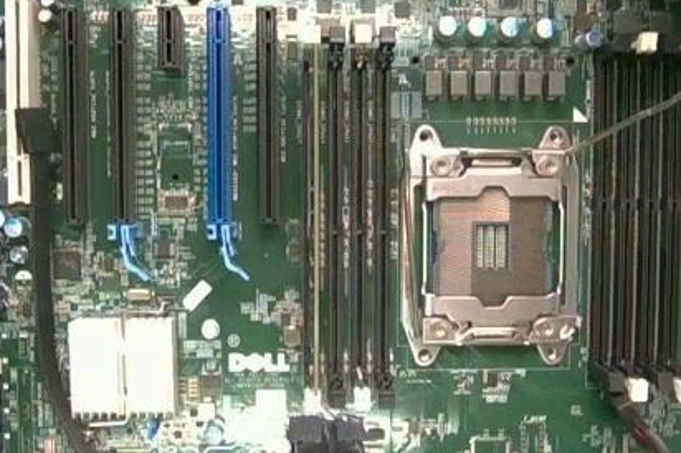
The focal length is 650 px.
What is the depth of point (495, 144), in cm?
28.0
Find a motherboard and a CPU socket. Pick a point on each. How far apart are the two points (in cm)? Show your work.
Motherboard: pixel (331, 207), depth ≈ 27.9 cm
CPU socket: pixel (490, 215), depth ≈ 27.9 cm
Difference in the image plane ≈ 6.8 cm
Depth difference = 27.9 - 27.9 = 0.0 cm
Distance = sqrt(difference in the image plane^2 + depth difference^2) = sqrt(6.8^2 + 0.0^2) = 6.8 cm
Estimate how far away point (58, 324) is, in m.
0.283
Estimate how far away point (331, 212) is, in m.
0.279
